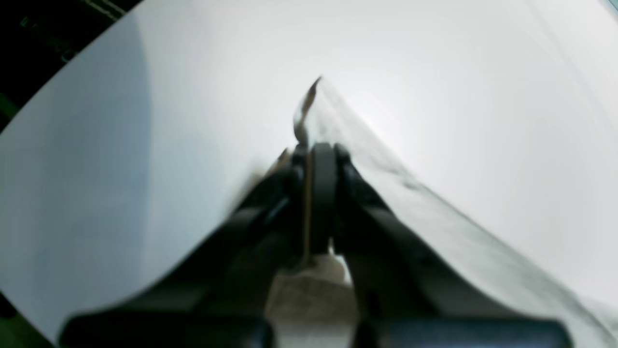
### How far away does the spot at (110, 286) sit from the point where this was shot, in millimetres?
Looks like 153 millimetres.

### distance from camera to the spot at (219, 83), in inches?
I'd estimate 8.1 inches.

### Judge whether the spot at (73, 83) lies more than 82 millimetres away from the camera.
Yes

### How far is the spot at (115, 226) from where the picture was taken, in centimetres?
It's about 16.4 centimetres away.

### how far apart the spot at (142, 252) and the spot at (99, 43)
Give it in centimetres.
16.5 centimetres

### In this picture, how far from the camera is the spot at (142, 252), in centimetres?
It's 16.2 centimetres away.

